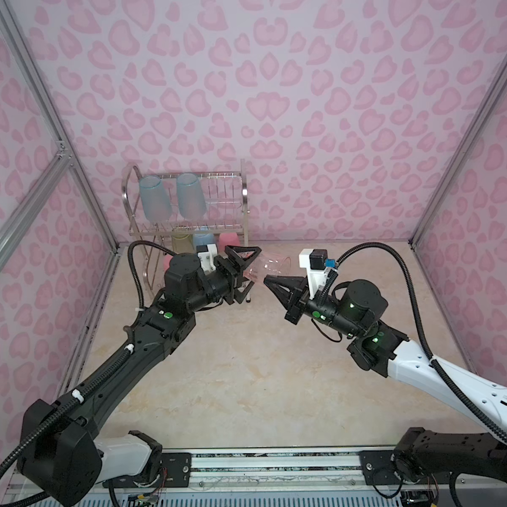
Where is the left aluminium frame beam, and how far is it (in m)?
(62, 159), 0.907 m
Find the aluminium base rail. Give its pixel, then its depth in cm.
(216, 473), 75.9 cm
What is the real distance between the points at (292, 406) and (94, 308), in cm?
73.3
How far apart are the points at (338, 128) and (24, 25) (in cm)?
82.6
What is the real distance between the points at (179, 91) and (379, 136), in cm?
59.4
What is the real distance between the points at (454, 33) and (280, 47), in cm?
41.6
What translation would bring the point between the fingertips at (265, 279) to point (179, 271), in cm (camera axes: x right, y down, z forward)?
-15.7, -1.7, -10.5
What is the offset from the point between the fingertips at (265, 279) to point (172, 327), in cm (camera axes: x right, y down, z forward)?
-16.8, 8.1, -11.4
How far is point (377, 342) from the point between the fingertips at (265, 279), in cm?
24.3
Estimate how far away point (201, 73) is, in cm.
82.7
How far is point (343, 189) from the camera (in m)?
1.090
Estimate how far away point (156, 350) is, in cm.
52.2
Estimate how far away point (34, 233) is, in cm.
84.1
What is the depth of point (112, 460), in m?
0.528
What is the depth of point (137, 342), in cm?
51.8
